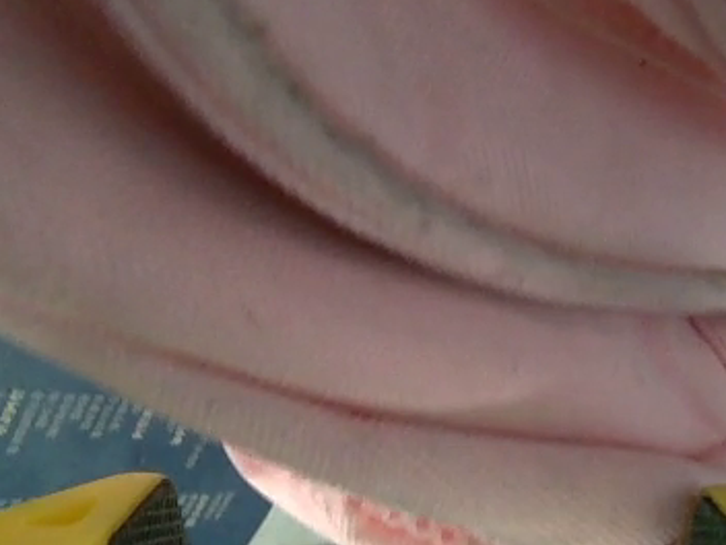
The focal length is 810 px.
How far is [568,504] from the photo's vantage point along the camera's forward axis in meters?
0.084

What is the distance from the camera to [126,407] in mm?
186

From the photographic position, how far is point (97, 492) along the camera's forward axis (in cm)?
8.8

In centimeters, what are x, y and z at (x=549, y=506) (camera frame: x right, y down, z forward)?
(1.9, 2.4, 8.4)

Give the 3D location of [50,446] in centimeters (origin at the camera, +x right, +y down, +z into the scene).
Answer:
(-6.6, 3.7, 18.1)

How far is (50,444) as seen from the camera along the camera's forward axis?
18.1 centimetres

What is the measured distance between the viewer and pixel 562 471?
0.275 feet

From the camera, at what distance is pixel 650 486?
8.7 centimetres

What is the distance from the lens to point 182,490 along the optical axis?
0.687ft

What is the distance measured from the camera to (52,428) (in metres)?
0.179

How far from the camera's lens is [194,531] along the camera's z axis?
0.725ft
